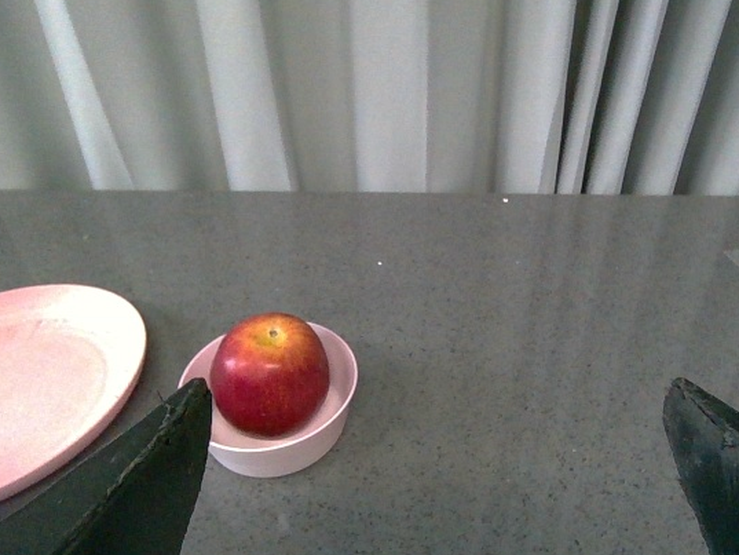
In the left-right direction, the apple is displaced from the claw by 8.5 centimetres to the left.
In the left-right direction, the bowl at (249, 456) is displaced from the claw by 9.7 centimetres to the left.
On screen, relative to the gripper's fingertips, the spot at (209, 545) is lower.
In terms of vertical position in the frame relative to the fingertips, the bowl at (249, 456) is further down.
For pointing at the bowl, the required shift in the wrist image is down.
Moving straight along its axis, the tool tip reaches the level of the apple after 18.5 centimetres.
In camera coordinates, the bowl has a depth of 33.9 centimetres.
